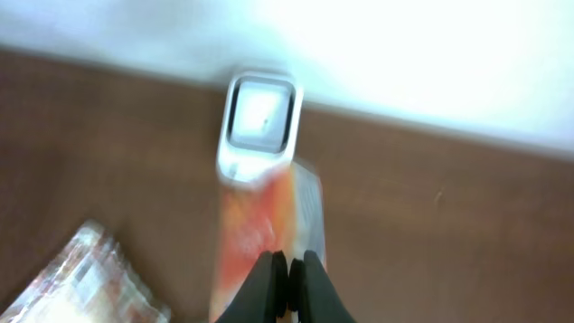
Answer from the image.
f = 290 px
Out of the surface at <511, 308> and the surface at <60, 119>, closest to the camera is the surface at <511, 308>.
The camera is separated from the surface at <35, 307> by 12.4 inches.
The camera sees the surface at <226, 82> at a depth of 17.5 inches.
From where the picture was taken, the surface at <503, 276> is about 14.2 inches away.
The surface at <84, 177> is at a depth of 15.7 inches.
